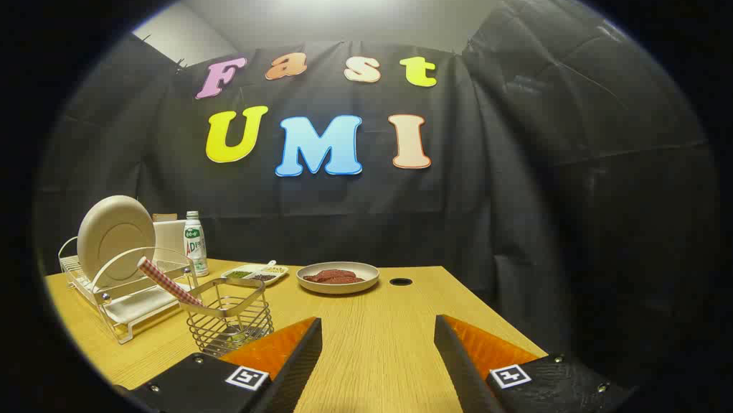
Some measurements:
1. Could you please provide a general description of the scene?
A wooden table stands in front of dark fabric backdrops, with large decorative letters spelling "Fast UMI" fixed above it. On the table are a dish rack, a wire basket, a bottle and a shallow dish holding reddish-brown food. Two gripper fingers with orange parts are visible at the bottom of the view.
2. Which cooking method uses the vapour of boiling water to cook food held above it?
Steaming.
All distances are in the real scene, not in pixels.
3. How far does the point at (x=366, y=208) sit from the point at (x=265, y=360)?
about 813 mm
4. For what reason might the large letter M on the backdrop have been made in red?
The letter M is blue, not red.
